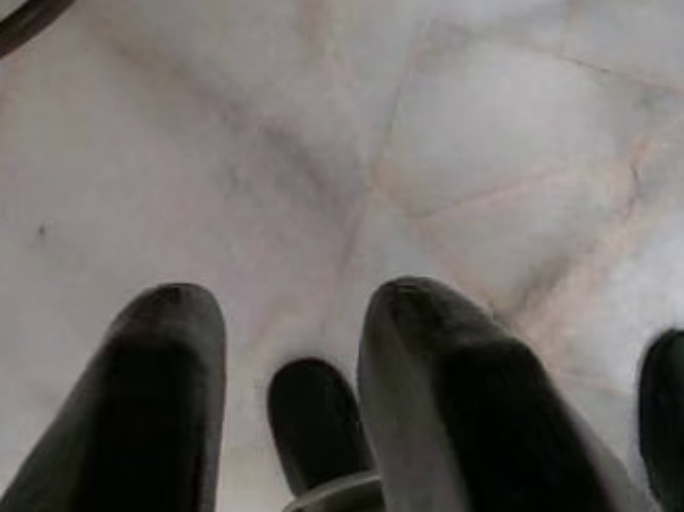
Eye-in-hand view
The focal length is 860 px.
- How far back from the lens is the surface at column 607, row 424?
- About 26.5 inches.
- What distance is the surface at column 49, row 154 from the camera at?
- About 26.4 inches.
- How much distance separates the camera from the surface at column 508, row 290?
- About 26.6 inches.
